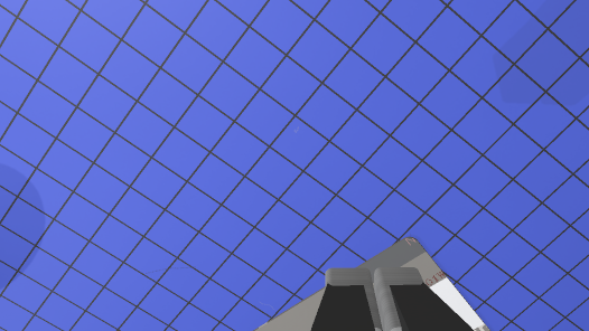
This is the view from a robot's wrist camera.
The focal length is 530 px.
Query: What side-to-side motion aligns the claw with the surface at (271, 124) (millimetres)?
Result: Left by 26 mm.
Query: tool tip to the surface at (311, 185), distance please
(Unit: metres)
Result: Roughly 0.050 m.
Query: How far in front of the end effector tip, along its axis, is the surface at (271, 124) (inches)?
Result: Roughly 1.6 in.
